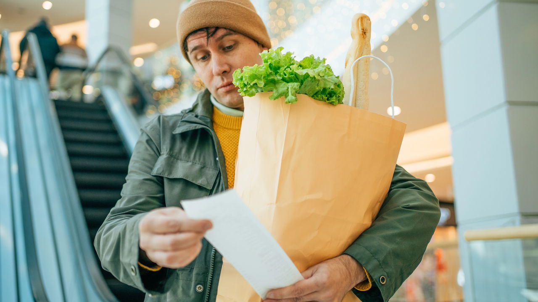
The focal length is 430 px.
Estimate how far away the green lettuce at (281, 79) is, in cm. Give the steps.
Endpoints: (233, 73), (344, 91)
True size ≈ 27.0 cm
Apparent size = √((344 - 233)² + (91 - 73)²) = 112 px
Distance = focal length × true size / apparent size = 430 × 27.0 / 112 = 103.7 cm
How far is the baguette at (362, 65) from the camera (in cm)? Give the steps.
Endpoints: (359, 13), (355, 107)
True size ≈ 25.0 cm
Apparent size = √((359 - 355)² + (107 - 13)²) = 94 px
Distance = focal length × true size / apparent size = 430 × 25.0 / 94 = 114.4 cm
